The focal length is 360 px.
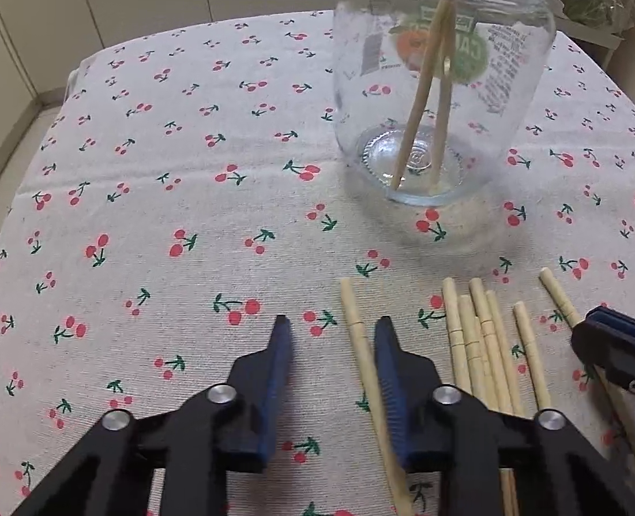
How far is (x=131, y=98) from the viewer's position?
0.699ft

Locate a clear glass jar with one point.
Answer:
[447,93]

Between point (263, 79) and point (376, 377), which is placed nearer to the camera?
point (376, 377)

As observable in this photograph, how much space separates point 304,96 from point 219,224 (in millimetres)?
105

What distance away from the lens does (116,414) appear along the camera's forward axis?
2.75 inches

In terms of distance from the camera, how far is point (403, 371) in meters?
0.093

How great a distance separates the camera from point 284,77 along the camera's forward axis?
0.217 metres

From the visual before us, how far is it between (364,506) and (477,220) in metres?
0.132

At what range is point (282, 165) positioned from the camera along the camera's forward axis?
0.578 ft

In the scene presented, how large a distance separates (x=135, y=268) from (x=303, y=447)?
10.4 centimetres

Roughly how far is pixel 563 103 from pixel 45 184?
1.211 feet

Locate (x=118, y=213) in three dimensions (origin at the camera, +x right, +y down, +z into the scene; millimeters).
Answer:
(-102, -21, 162)

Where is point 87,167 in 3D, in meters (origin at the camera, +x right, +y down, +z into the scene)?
(-0.141, -0.053, 0.179)

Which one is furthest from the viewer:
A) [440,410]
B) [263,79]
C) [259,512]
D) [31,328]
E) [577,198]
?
[263,79]

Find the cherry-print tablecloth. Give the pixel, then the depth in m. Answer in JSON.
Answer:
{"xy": [158, 151], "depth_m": 0.184}

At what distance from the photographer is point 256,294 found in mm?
141

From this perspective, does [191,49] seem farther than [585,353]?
Yes

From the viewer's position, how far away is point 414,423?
0.074m

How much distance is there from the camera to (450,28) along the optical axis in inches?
3.26
